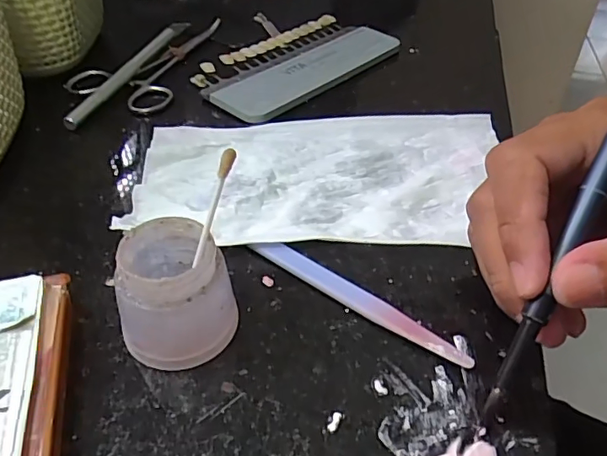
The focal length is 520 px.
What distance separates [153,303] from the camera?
0.17 m

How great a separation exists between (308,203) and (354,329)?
0.229ft

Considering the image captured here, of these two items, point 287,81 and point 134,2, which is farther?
point 134,2

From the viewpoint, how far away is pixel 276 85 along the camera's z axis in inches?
12.66

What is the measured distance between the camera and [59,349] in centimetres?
17.4

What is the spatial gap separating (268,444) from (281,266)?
0.07 m

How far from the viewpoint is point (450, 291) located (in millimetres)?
209

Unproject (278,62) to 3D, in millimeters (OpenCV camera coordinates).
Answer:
(-16, -110, 346)

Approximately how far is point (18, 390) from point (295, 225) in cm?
11.8

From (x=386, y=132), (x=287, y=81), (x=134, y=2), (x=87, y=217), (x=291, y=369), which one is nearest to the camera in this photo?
(x=291, y=369)

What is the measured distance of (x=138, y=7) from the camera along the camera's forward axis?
0.45 m

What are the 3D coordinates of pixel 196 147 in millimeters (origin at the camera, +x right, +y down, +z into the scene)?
(-55, -41, 269)

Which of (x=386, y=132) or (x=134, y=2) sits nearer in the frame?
(x=386, y=132)

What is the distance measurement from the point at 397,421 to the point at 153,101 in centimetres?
23.3

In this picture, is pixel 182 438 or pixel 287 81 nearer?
pixel 182 438

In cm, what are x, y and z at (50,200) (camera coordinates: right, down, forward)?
(-11.6, -1.3, 24.7)

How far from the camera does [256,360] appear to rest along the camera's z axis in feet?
0.61

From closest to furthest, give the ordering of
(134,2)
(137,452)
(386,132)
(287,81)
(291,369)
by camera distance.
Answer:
1. (137,452)
2. (291,369)
3. (386,132)
4. (287,81)
5. (134,2)

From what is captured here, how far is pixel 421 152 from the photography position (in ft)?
0.90

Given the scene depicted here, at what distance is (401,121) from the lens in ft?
0.96

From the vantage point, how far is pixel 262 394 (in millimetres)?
176

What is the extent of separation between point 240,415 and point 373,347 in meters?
0.05

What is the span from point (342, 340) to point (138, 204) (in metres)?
0.11
